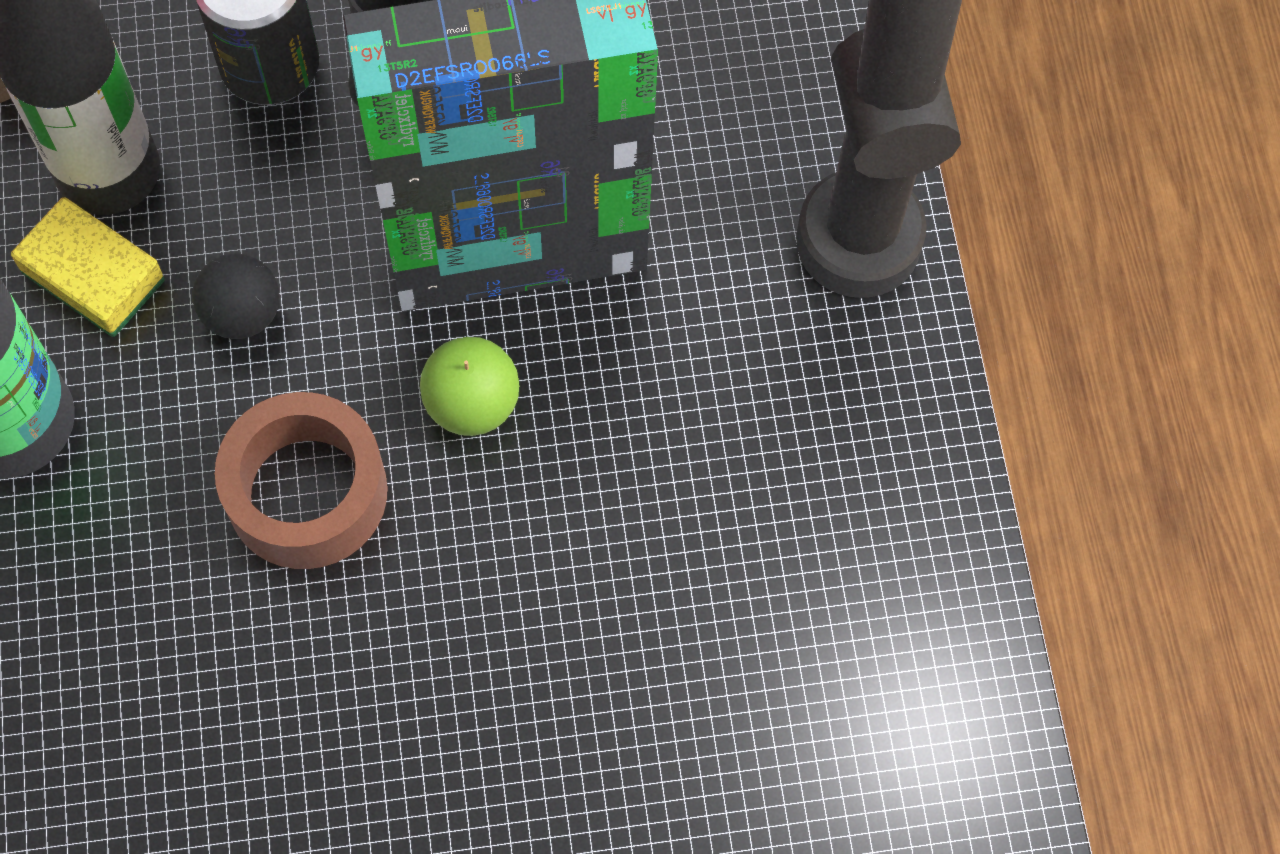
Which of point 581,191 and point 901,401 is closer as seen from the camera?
point 581,191

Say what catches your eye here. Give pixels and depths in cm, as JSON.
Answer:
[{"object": "ball", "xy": [236, 296], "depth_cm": 140.0}]

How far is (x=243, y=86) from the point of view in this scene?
4.900 ft

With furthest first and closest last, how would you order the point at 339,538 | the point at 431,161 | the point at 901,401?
the point at 901,401 → the point at 339,538 → the point at 431,161

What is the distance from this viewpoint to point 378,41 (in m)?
1.199

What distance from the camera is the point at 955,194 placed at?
2.484 m

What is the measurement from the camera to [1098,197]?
2.486 m

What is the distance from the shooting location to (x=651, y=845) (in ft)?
4.349

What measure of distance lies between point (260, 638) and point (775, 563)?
1.137 ft

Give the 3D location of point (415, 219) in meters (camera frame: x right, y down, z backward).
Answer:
(-0.145, -0.134, -1.335)

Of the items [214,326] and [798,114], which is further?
[798,114]

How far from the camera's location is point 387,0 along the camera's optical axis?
4.968 feet

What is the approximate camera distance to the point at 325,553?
136.8 centimetres

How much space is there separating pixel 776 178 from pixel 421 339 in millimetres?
284

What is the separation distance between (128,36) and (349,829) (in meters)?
0.618

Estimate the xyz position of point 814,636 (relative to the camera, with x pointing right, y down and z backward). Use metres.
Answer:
(0.116, 0.139, -1.378)

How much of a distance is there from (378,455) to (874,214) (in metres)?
0.367

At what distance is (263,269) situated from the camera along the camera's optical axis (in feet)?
4.651
